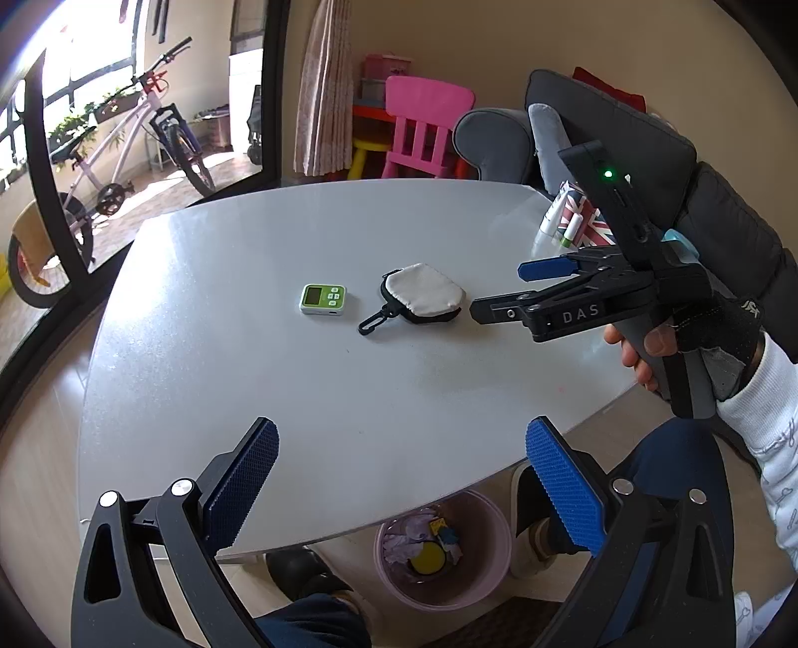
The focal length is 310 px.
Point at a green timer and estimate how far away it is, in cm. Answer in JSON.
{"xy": [319, 298], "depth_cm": 30.5}
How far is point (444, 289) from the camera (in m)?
0.328
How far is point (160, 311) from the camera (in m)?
0.270
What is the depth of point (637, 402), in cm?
86.3
